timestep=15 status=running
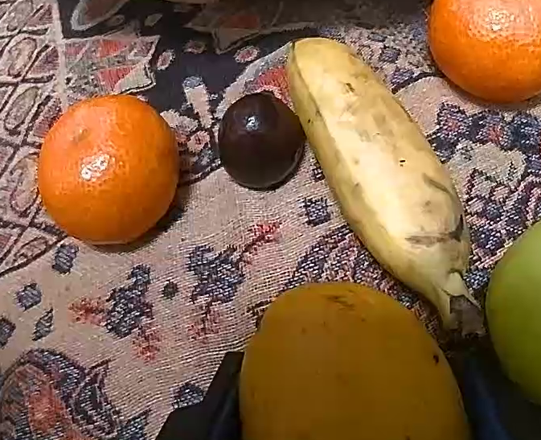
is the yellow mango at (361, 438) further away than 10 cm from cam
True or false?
false

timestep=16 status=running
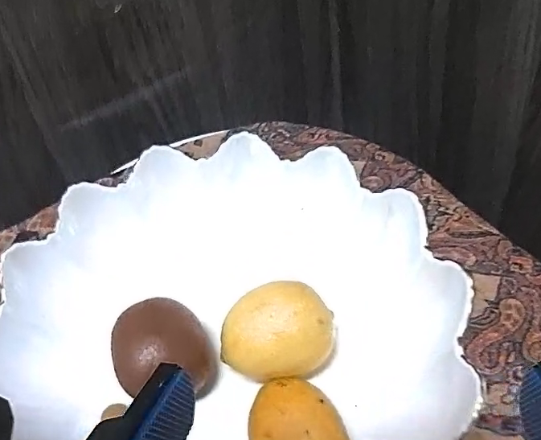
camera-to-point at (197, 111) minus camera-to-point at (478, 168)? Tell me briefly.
12.1 cm farther.

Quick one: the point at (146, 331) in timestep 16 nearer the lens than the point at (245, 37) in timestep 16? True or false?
true

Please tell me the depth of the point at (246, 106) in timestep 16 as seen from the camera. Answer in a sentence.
That's 54.9 cm.

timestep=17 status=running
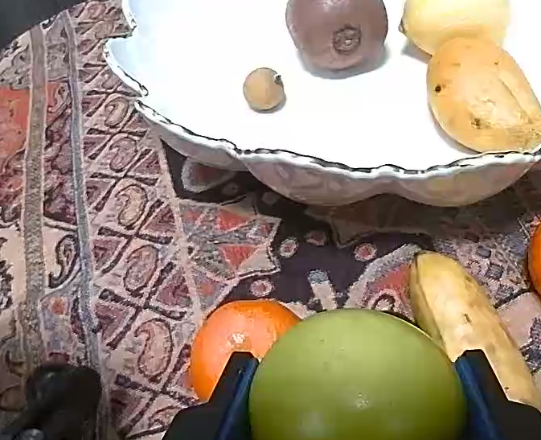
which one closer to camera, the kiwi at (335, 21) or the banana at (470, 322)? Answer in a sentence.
That would be the banana.

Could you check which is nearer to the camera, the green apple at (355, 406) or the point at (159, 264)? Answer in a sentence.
It looks like the green apple at (355, 406) is nearer.

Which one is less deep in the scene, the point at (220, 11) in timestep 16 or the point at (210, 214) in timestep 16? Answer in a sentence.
I'd say the point at (210, 214) in timestep 16.

